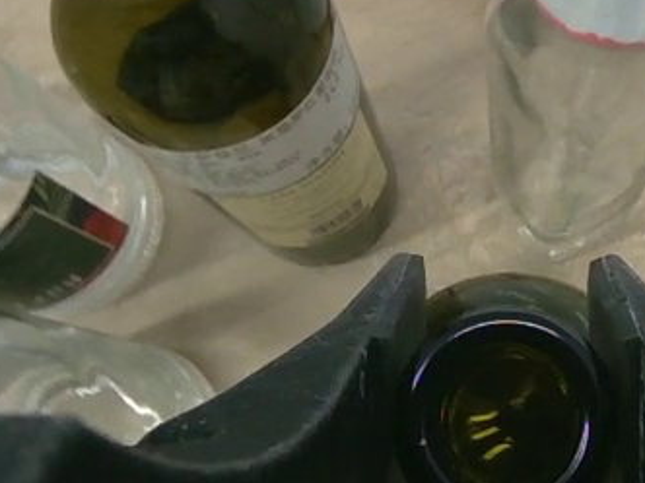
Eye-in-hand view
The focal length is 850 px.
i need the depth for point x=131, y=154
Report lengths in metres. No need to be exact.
0.43 m.
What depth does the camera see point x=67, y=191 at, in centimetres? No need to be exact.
35 cm.
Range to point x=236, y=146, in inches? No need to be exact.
10 in.
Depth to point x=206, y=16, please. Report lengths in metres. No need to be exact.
0.21 m.
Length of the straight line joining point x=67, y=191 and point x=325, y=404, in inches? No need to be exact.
11 in.
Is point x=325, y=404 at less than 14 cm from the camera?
Yes.
